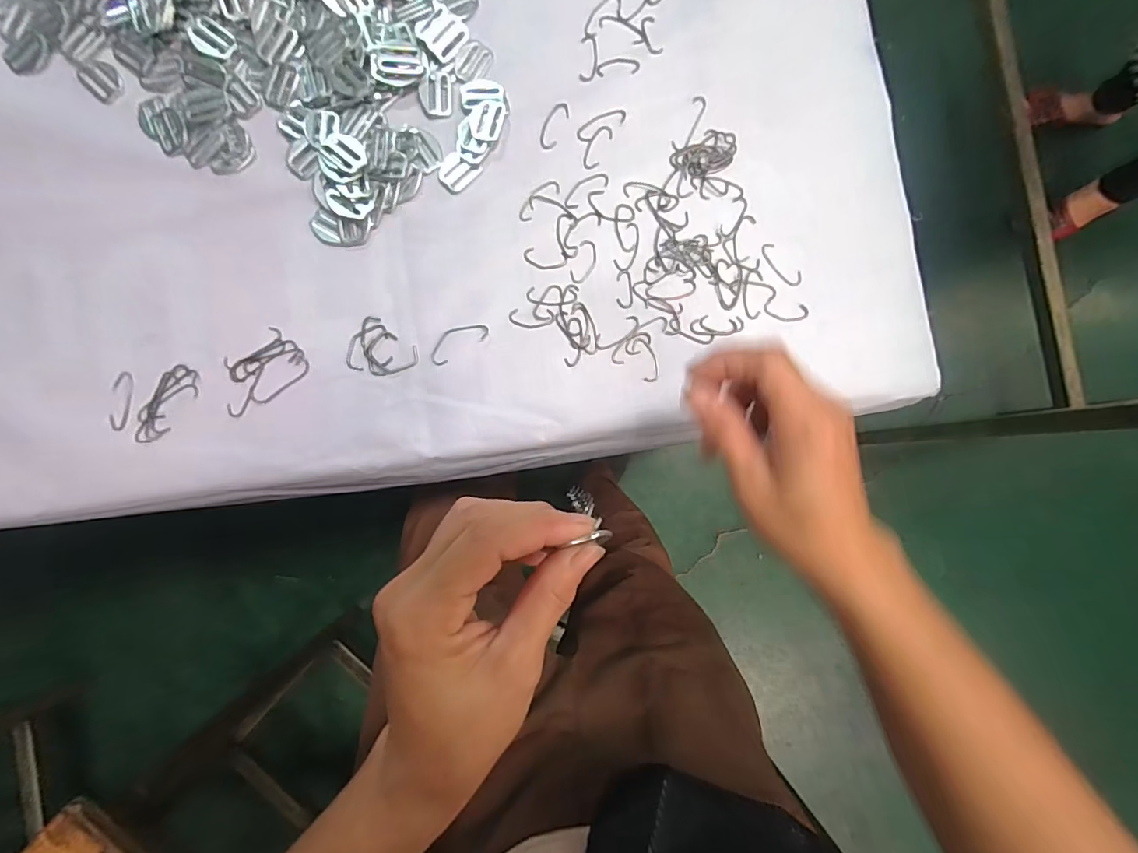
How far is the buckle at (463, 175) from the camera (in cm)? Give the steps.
Opposite edges: (470, 154), (441, 183)
True size ≈ 3.0 cm
Size in the image = √((470 − 441)² + (183 − 154)²) = 41 px
Focal length ≈ 490 px
Depth = focal length × true size / size in the image = 490 × 3.0 / 41 = 35.9 cm
